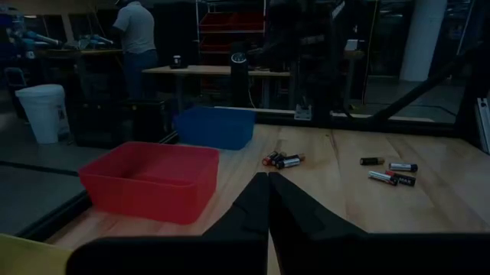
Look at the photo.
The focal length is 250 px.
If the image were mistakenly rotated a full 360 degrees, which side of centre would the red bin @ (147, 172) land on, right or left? Left.
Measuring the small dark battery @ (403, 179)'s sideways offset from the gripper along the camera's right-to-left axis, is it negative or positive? Negative.
